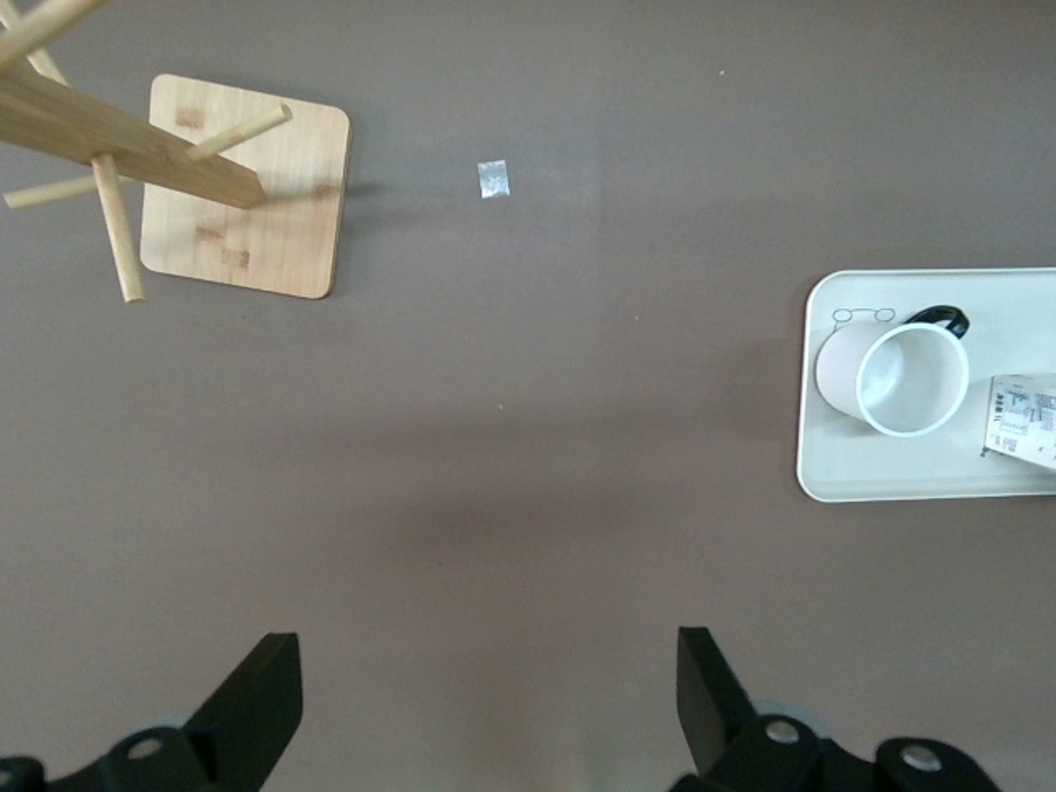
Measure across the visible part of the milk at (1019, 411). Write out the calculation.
Actual span: about 8.0 cm
Edges: (1019, 375), (1019, 459)
Span in the image = 459 - 375 = 84 px
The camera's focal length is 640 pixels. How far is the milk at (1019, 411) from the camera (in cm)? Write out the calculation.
Depth = focal length * actual span / span in the image = 640 * 8.0 / 84 = 61.0 cm
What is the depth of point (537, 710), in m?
0.647
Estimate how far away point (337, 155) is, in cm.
53.8
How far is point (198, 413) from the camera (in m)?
0.576
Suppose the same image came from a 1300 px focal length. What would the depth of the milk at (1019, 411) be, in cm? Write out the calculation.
Depth = focal length * actual span / span in the image = 1300 * 8.0 / 84 = 123.8 cm
